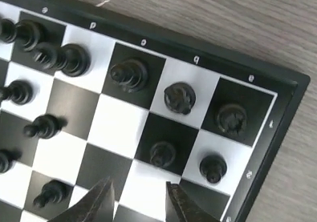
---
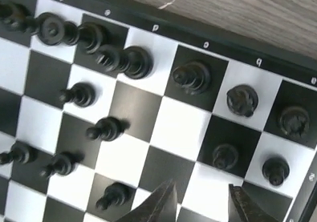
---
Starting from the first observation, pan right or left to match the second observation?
left
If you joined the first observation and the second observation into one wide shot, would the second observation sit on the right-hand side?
no
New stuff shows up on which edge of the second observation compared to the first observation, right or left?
left
